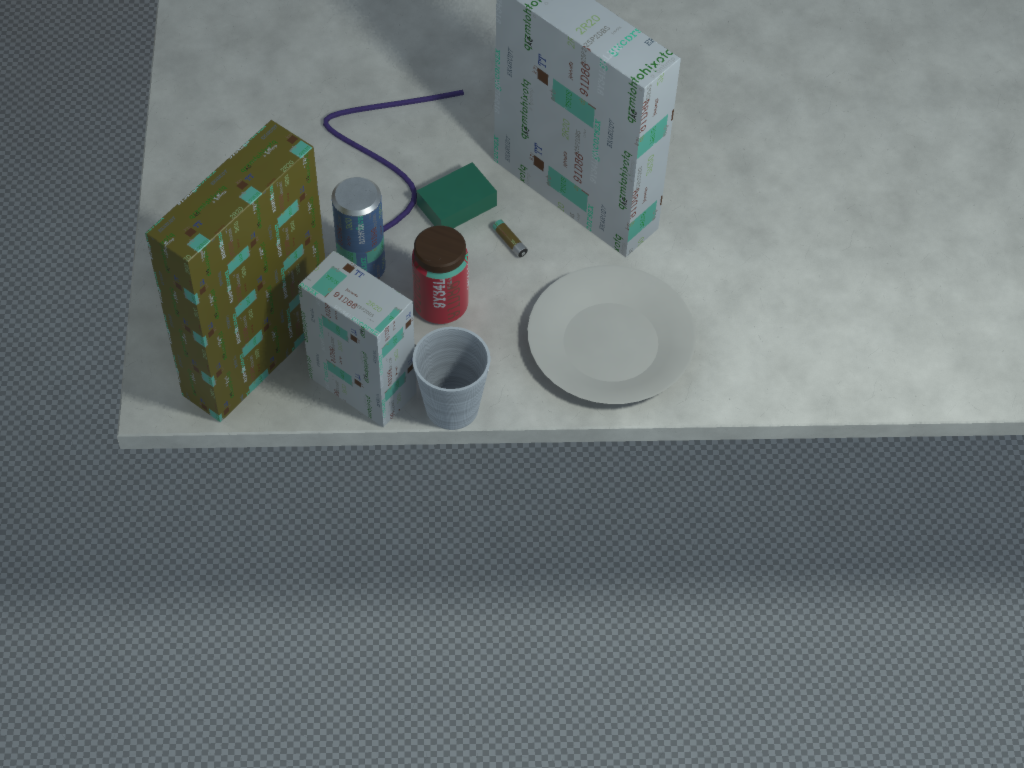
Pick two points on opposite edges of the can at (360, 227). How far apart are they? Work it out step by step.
Real span ≈ 5.2 cm
Endpoints: (334, 229), (382, 226)
Span in pixels = sqrt((382 - 334)^2 + (229 - 226)^2) = 48 px
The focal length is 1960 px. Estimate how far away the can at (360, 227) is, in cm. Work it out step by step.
Depth = focal length * real span / span in pixels = 1960 * 5.2 / 48 = 212.3 cm
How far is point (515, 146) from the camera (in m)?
2.235
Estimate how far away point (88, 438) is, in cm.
304.6
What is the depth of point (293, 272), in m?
2.039
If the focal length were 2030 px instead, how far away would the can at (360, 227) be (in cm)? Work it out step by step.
Depth = focal length * real span / span in pixels = 2030 * 5.2 / 48 = 219.9 cm
